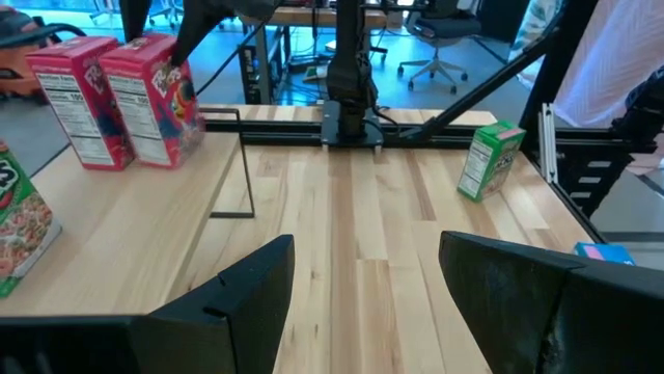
the green cereal box at x=496, y=139 size along longest axis (cm) = 14
estimated 3D distance, the blue box at x=591, y=248 to the green cereal box at x=496, y=139 (cm) = 22
closer to camera (the blue box at x=591, y=248 vs the green cereal box at x=496, y=139) = blue box
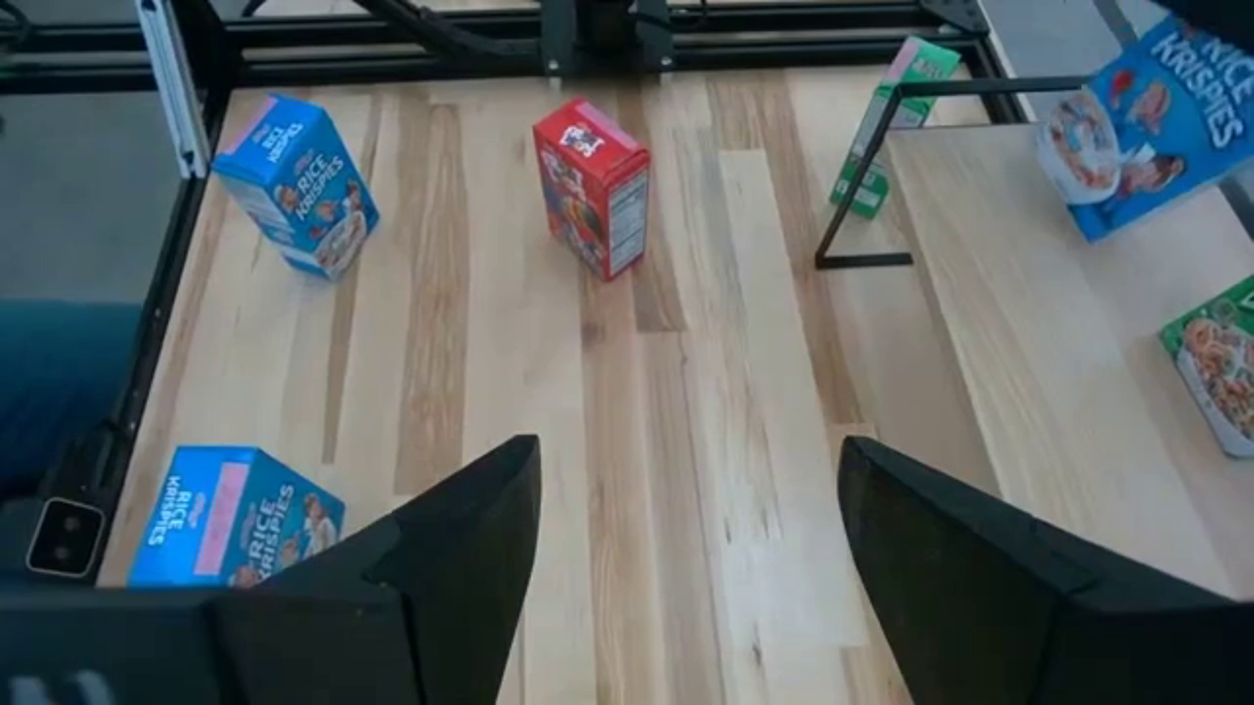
the box at x=285, y=167 size along longest axis (cm) = 12
